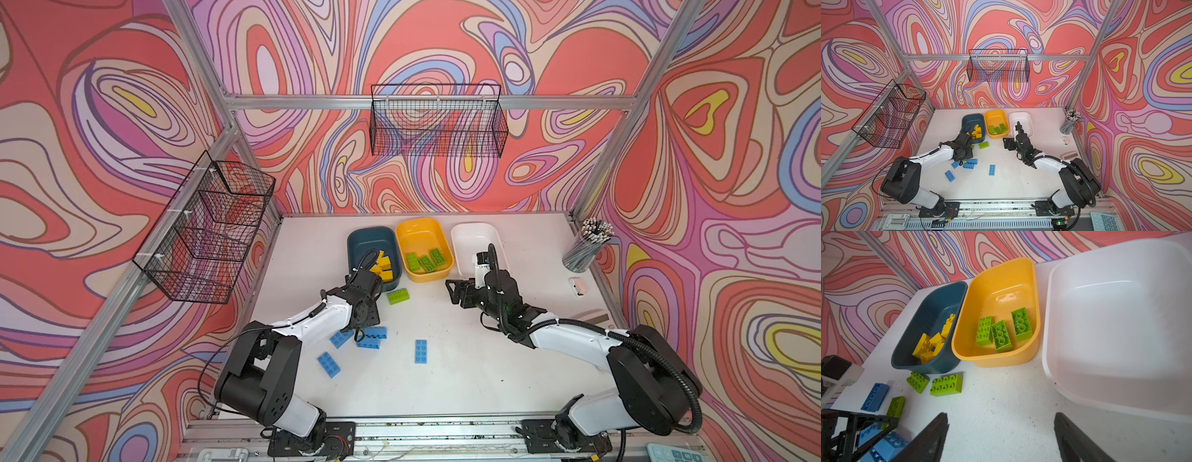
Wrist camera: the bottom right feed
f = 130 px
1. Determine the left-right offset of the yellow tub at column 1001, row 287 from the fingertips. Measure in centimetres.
1.3 centimetres right
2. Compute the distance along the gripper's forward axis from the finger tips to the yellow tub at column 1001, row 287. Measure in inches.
13.0 inches
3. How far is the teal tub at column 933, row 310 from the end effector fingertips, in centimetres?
41.2 centimetres
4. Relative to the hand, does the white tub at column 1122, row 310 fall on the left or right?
Right
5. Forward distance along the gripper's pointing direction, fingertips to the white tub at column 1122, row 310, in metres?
0.156 metres
